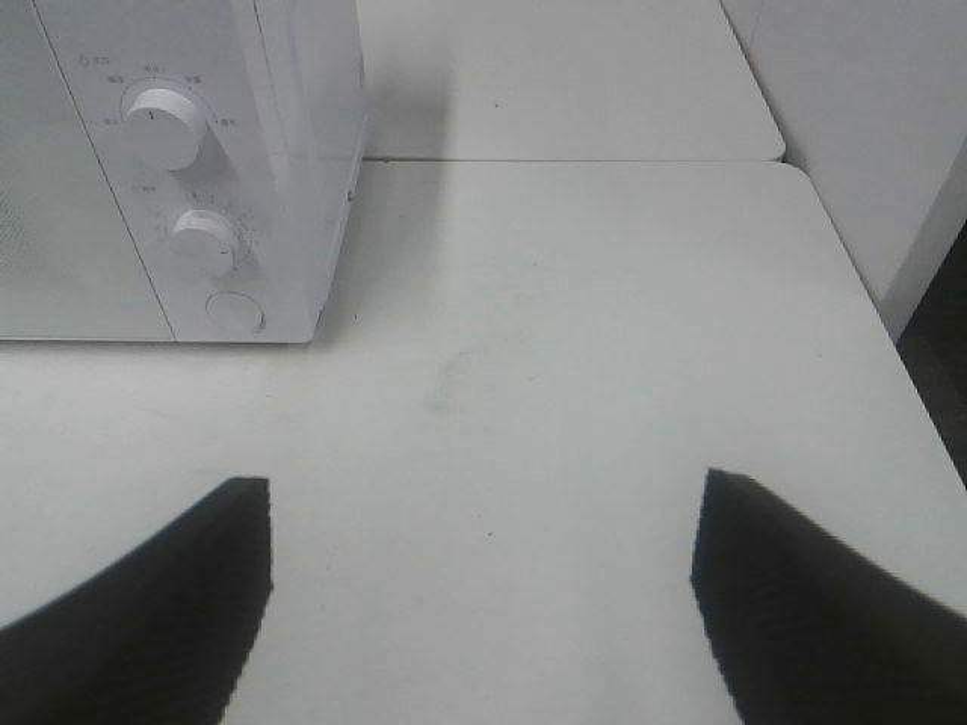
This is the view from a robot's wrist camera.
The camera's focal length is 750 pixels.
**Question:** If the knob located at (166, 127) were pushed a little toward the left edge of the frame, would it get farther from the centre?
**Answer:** Yes.

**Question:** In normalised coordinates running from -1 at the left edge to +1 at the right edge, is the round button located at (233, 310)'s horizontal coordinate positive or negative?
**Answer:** Negative.

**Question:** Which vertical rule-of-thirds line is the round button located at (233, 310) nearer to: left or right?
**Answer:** Left.

